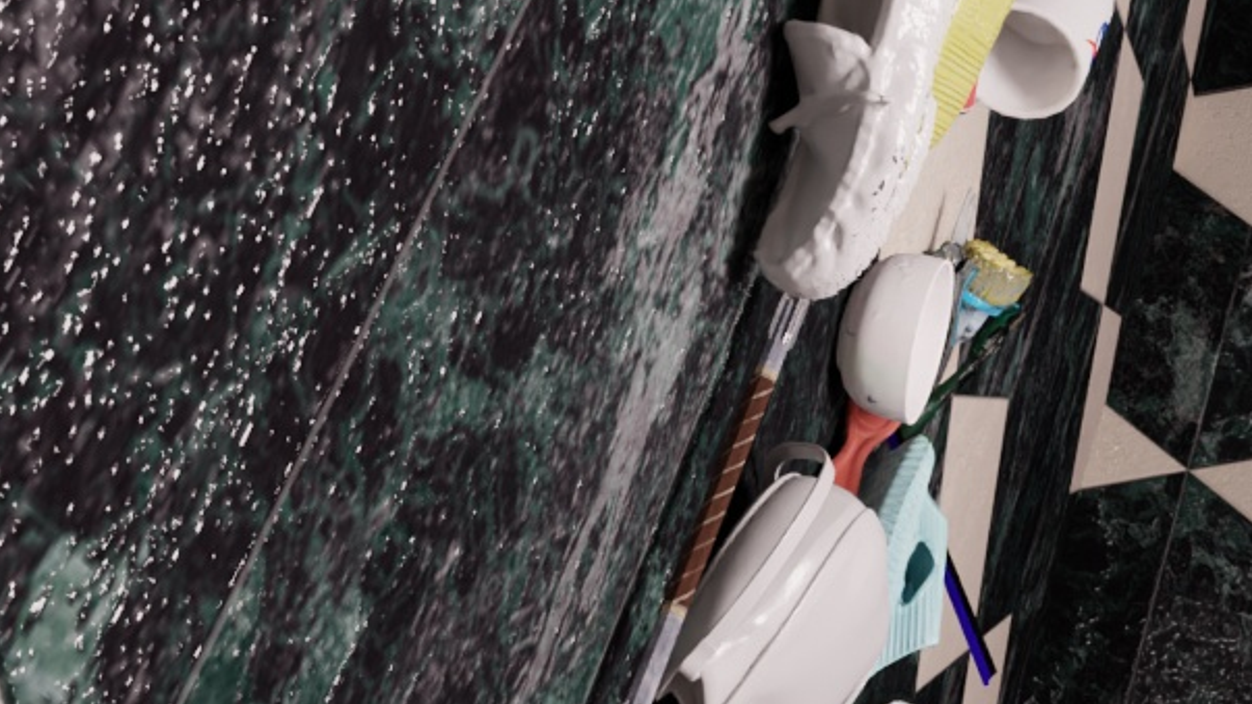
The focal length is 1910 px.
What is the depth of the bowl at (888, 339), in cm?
117.6
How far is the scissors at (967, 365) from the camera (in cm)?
146.6
